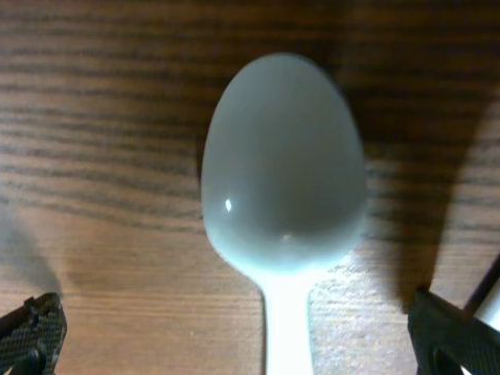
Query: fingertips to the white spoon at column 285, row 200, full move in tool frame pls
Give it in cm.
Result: 1.1 centimeters right, 4.2 centimeters up, 1.3 centimeters back
